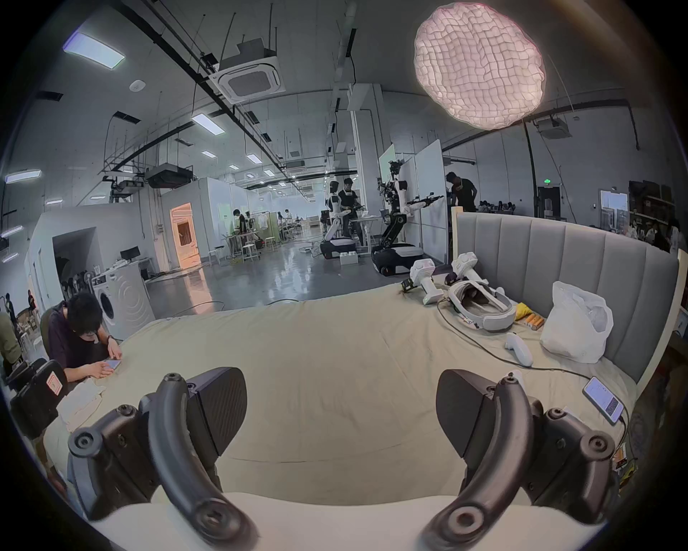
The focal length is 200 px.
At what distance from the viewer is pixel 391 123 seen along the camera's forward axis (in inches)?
212.74

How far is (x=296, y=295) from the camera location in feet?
8.131

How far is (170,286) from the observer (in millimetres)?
3878

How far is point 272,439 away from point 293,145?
799.5cm

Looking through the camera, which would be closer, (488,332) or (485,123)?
(488,332)

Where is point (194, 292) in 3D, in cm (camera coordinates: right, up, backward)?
(-282.5, -32.0, -317.2)

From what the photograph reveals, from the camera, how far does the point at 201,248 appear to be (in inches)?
224.18

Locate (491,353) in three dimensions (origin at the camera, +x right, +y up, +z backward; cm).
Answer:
(42.1, -22.2, -45.4)

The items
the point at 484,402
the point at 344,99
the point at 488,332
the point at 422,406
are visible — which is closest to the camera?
the point at 484,402

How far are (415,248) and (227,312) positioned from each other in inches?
95.38

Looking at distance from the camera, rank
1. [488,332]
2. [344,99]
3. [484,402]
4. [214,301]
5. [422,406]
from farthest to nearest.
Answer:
[344,99]
[214,301]
[488,332]
[422,406]
[484,402]

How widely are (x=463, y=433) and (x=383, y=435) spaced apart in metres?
0.344

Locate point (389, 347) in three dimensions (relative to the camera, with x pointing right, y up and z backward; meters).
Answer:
(0.137, -0.218, -0.584)

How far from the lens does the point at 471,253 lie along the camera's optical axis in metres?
0.833

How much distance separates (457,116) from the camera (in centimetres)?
88.5

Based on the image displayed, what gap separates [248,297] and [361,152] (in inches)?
197.29

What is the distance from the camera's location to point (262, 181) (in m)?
6.377

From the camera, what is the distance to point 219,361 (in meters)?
0.568

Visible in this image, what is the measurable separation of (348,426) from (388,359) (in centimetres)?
23.4

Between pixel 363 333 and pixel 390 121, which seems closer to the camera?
pixel 363 333

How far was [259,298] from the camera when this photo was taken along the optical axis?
8.208ft

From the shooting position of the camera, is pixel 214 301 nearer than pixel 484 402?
No

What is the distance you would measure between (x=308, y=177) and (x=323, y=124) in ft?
6.797
